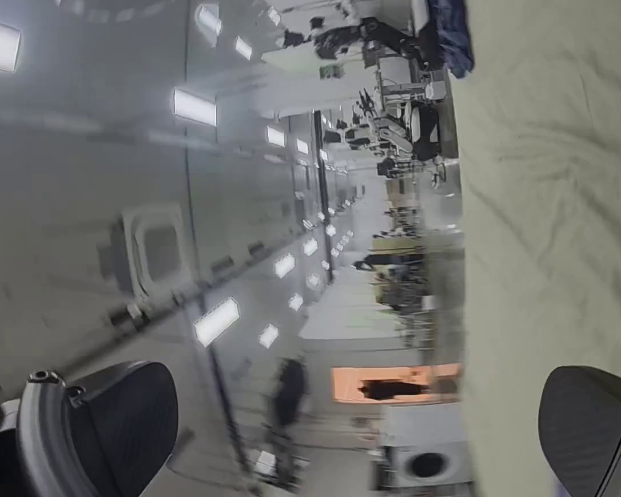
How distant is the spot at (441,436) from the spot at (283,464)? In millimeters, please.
6112mm
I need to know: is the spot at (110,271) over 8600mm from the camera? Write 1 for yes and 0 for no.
0
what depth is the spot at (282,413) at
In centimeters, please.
683.0cm
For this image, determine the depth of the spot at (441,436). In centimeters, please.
232.5cm
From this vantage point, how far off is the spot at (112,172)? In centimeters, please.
495.8cm
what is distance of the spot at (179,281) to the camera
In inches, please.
153.2in
